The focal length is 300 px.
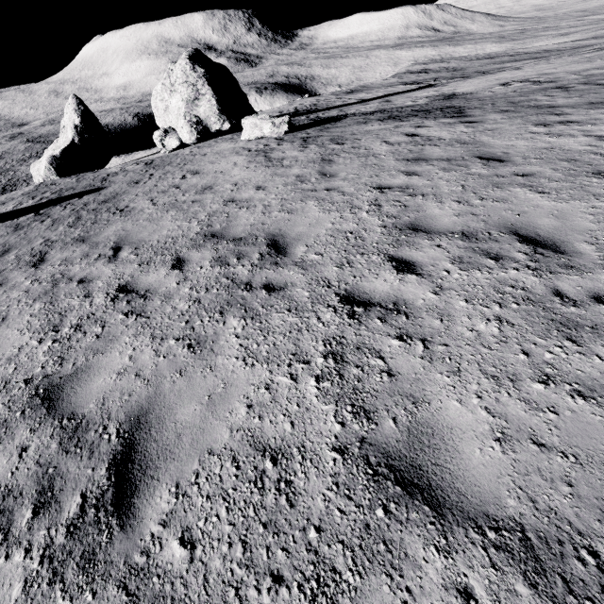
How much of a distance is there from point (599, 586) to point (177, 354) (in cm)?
407

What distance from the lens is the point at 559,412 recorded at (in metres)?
2.54

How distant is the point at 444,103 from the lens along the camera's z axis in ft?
48.6

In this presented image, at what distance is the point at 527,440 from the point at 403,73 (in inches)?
3159

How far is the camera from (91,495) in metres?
2.68

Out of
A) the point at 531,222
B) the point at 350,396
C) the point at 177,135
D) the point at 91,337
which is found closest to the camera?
the point at 350,396

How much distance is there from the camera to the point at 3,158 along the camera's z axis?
7700 cm

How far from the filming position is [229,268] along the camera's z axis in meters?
5.38

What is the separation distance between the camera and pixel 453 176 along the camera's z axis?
6.82 meters

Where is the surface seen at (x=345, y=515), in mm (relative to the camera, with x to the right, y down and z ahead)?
(326, 1590, 2246)

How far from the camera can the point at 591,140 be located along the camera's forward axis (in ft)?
23.4

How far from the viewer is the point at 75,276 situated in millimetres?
6266

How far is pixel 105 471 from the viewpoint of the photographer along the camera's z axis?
2.84 metres

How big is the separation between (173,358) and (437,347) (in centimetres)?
316

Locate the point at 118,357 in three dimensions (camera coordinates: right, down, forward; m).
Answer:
(-2.45, 0.74, 4.03)

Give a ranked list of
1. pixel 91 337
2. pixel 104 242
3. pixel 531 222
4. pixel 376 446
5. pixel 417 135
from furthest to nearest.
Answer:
pixel 417 135
pixel 104 242
pixel 531 222
pixel 91 337
pixel 376 446

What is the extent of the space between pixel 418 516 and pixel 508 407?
125 cm

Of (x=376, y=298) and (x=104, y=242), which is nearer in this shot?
(x=376, y=298)

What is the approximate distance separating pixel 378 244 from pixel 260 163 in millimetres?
8135

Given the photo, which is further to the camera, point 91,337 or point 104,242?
point 104,242

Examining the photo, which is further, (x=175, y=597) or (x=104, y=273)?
(x=104, y=273)

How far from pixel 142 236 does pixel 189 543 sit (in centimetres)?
689

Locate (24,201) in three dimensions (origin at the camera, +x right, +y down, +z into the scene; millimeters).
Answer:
(-12417, -4490, 13492)
